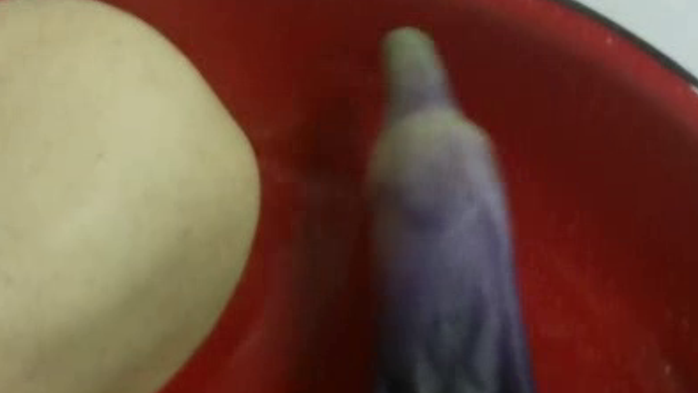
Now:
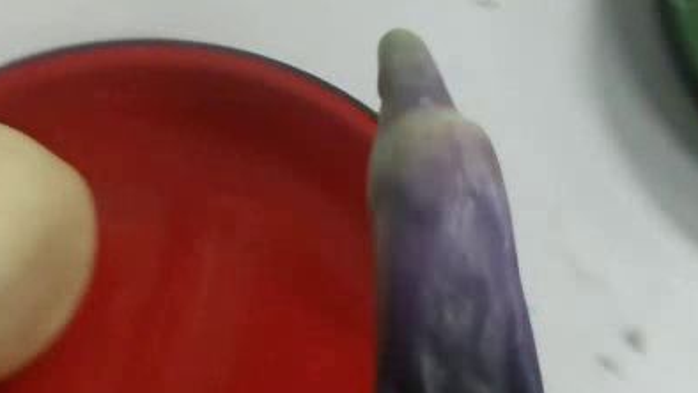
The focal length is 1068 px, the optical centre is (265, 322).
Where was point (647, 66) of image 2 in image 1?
out of view
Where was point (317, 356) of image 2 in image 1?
out of view
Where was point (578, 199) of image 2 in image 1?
out of view
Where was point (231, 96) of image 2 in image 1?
[553, 77]
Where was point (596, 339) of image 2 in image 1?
out of view
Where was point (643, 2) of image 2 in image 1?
out of view
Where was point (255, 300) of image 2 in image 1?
out of view
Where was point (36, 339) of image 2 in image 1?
out of view
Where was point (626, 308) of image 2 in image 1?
out of view
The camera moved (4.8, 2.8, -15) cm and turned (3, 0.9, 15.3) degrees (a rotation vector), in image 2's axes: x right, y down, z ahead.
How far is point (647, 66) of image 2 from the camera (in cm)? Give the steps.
Match in image 1: out of view, so can't triangulate
Estimated depth ≈ 36.9 cm
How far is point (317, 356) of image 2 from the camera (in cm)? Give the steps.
Match in image 1: out of view, so can't triangulate
Estimated depth ≈ 35.2 cm
